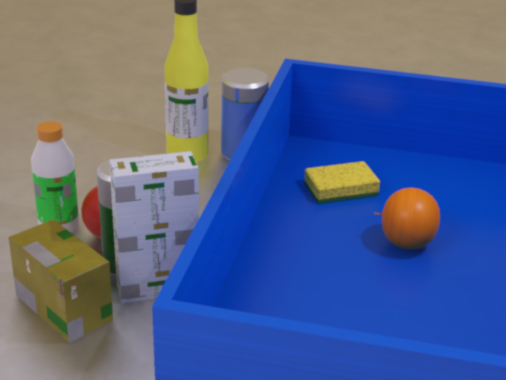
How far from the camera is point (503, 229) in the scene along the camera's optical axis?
3.886 ft

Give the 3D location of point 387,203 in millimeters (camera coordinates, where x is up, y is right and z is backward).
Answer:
(-17, 162, -1122)

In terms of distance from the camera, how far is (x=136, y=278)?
102.5 cm

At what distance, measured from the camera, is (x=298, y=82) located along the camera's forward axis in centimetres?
134.5

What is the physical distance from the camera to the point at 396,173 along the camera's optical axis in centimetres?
130.0

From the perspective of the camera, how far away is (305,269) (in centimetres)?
109.8

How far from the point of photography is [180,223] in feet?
3.29

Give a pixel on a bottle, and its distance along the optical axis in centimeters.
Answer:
(186, 86), 125.6 centimeters

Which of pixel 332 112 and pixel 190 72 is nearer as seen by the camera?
pixel 190 72

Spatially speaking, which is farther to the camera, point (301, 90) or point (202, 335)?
point (301, 90)

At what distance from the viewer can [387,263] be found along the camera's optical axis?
111.3 centimetres

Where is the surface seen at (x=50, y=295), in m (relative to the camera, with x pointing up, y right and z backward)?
(-0.111, -0.213, -0.973)

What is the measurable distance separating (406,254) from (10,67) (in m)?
0.81

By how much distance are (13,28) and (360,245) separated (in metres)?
0.91

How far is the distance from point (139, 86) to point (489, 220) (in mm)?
633

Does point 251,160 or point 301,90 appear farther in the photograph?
point 301,90

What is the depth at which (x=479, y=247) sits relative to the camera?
45.18 inches

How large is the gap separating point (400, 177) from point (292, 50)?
480mm
